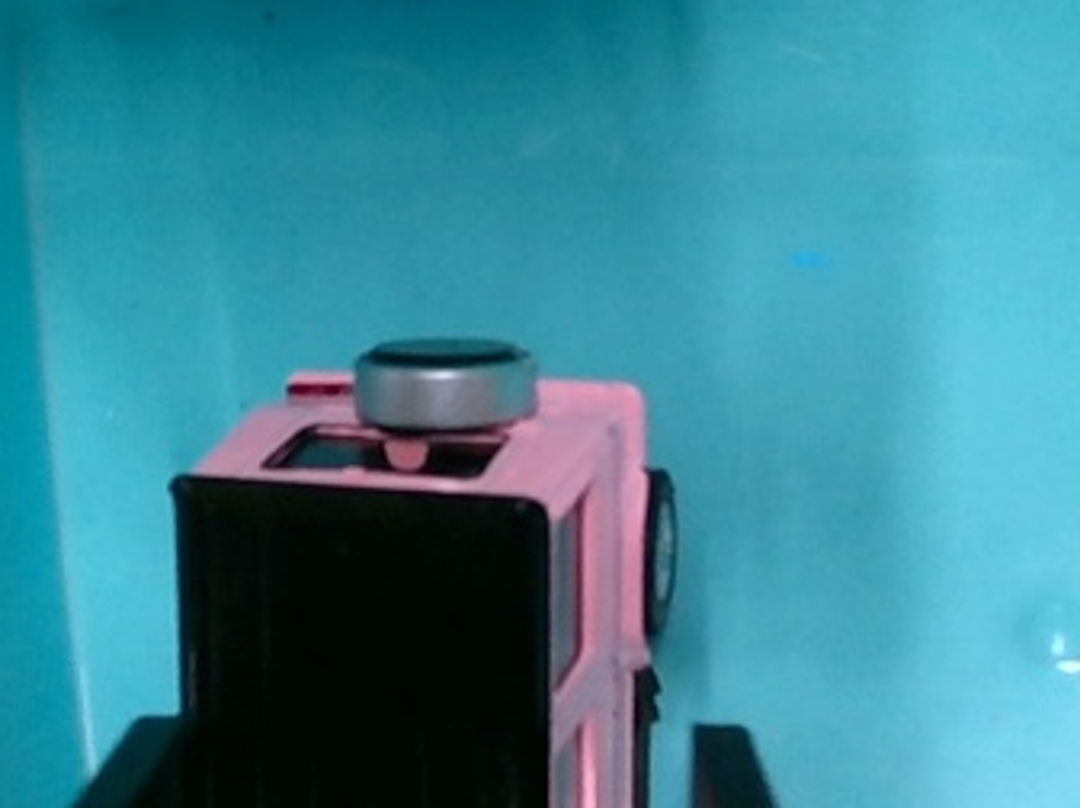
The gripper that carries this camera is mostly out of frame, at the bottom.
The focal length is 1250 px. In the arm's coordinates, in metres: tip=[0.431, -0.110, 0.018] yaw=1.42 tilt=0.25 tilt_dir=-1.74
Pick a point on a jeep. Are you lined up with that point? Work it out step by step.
Jeep: at (431, 774)
Going straight down, the gripper lands at: (448, 780)
Offset right in the image ≈ 0.009 m
Offset up in the image ≈ 0.016 m
Image right, in the arm's axes = (cos(yaw), sin(yaw)) = (cos(1.42), sin(1.42)) = (0.150, 0.989)
Image up, in the arm's axes = (-sin(yaw), cos(yaw)) = (-0.989, 0.150)
Move = offset right * image right + offset up * image up = 0.009 * (0.150, 0.989) + 0.016 * (-0.989, 0.150) = (-0.014, 0.011) m
Goal = tip + move = (0.431, -0.110) + (-0.014, 0.011) = (0.417, -0.099) m
Distance to move = sqrt((-0.014)^2 + 0.011^2) = 0.018 m
Lined up (within 0.02 m)? 0.018 < 0.02, so yes
